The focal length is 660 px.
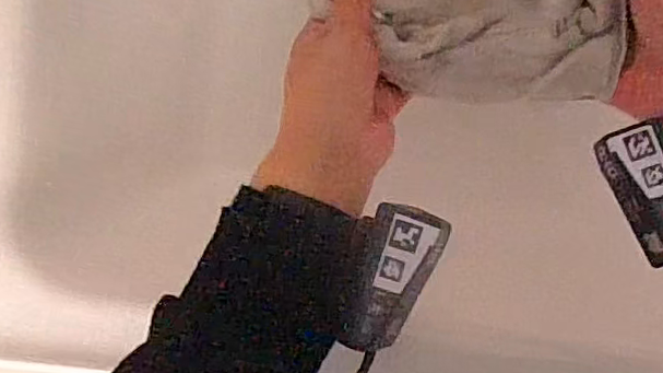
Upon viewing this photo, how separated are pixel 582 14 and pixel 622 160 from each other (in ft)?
0.298

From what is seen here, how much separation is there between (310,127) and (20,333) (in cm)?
24.6

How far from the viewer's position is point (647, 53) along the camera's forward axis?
32.6cm

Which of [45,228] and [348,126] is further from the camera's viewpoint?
[45,228]

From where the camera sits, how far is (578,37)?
34.7 centimetres

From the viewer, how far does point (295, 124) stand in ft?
1.055

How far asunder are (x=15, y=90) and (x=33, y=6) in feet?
0.171

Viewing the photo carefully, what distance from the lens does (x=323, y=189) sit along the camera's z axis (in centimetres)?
31.6

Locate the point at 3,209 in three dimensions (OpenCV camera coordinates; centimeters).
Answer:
(-19.4, 1.5, 43.5)

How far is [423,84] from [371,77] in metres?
0.044

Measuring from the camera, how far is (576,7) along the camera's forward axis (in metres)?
0.345

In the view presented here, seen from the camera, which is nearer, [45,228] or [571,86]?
[571,86]

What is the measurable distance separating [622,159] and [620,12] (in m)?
0.089

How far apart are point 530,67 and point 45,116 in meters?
0.300

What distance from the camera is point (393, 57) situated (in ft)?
1.133

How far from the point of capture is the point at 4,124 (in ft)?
1.434

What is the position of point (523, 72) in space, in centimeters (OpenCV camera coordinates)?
(10.8, -6.3, 35.5)

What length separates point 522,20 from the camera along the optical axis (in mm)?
350

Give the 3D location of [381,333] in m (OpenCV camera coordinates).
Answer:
(0.025, 0.069, 0.305)

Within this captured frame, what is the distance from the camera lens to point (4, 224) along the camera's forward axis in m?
0.434
